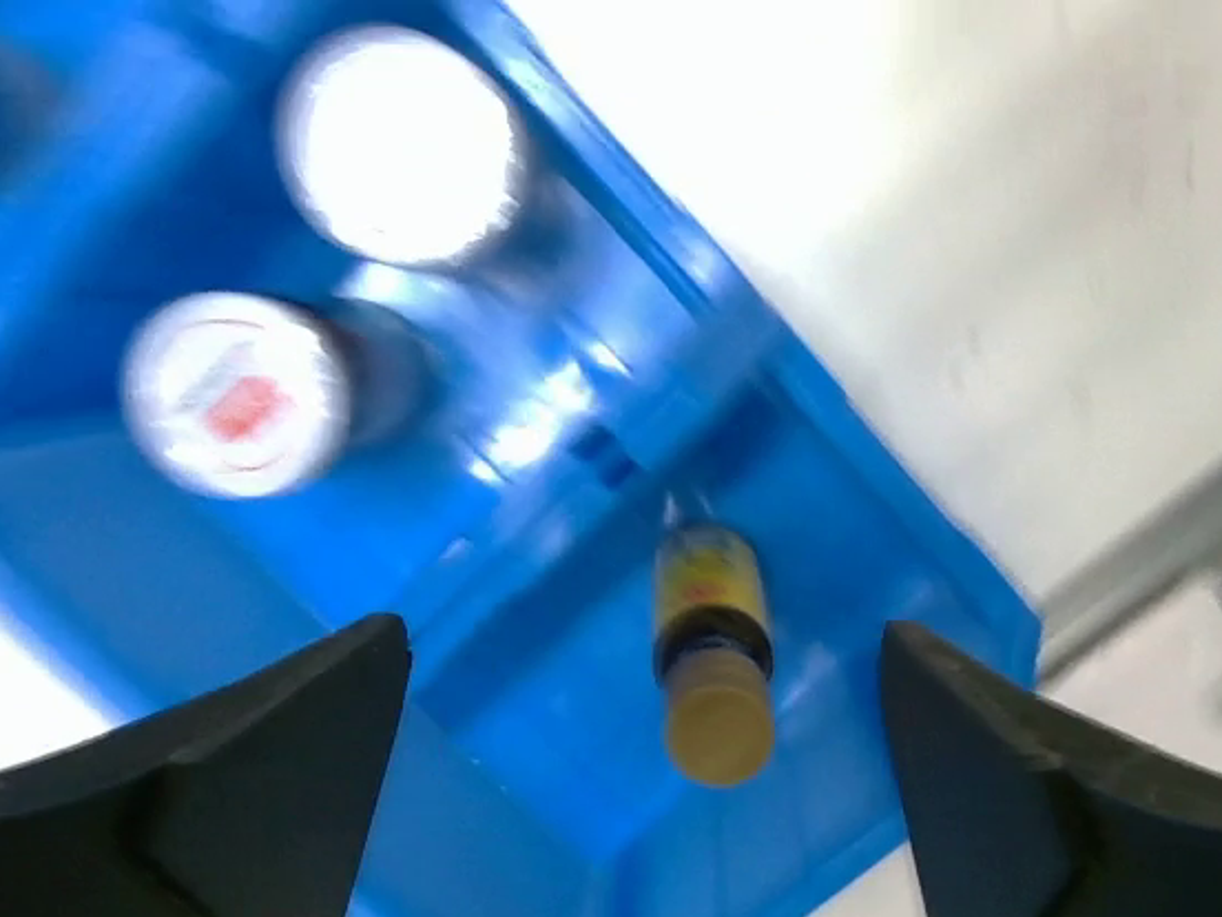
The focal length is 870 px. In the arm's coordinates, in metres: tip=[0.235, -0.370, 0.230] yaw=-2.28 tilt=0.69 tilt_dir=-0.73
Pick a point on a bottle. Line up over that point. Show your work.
Bottle: pixel (713, 652)
Spot straight below the gripper: (652, 483)
Gap right in the picture: about 0.018 m
Gap up in the picture: about -0.030 m
Picture right, in the arm's axes = (cos(yaw), sin(yaw)) = (cos(-2.28), sin(-2.28)) = (-0.651, -0.759)
Picture up, in the arm's axes = (-sin(yaw), cos(yaw)) = (0.759, -0.651)
Move = gap right * picture right + gap up * picture up = 0.018 * (-0.651, -0.759) + (-0.030) * (0.759, -0.651) = (-0.034, 0.006) m
Target = tip + move = (0.235, -0.370) + (-0.034, 0.006) = (0.201, -0.364) m
Length of the move = sqrt((-0.034)^2 + 0.006^2) = 0.035 m
Lined up to begin with (within 0.02 m)? 0.035 >= 0.02, so no
